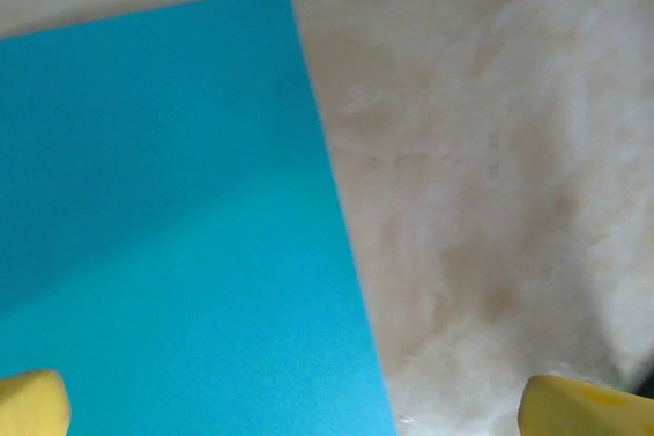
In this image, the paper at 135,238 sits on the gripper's left.
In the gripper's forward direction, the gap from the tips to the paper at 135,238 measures 0.044 m.
